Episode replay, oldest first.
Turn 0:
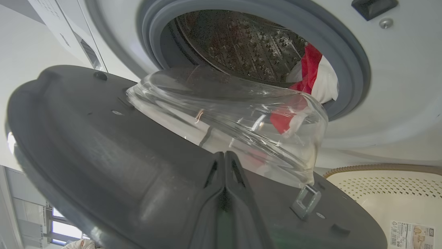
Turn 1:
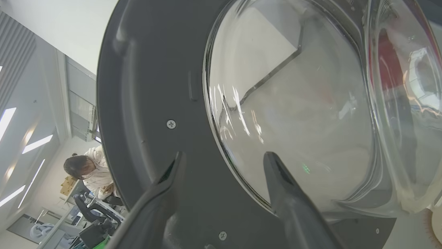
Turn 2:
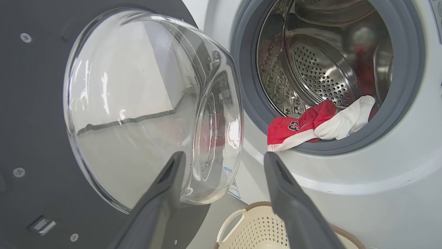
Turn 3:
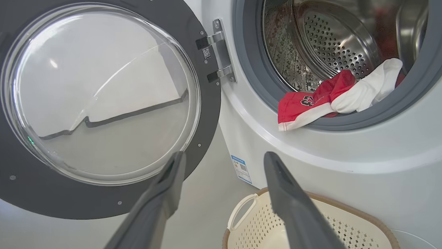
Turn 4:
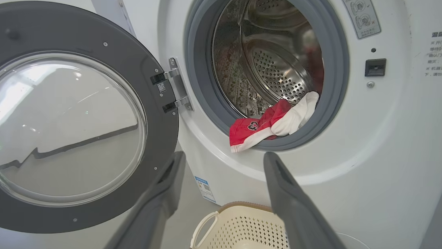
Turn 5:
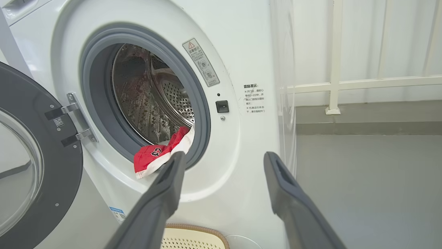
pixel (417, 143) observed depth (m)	0.813
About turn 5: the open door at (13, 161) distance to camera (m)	0.369
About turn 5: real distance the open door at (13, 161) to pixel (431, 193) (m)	1.108
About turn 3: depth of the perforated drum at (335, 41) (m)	0.544
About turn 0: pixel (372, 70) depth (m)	0.173
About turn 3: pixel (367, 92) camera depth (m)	0.303
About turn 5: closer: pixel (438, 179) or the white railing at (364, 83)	pixel (438, 179)
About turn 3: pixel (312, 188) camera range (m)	0.422
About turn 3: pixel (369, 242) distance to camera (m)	0.353
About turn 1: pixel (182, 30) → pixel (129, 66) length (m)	0.056
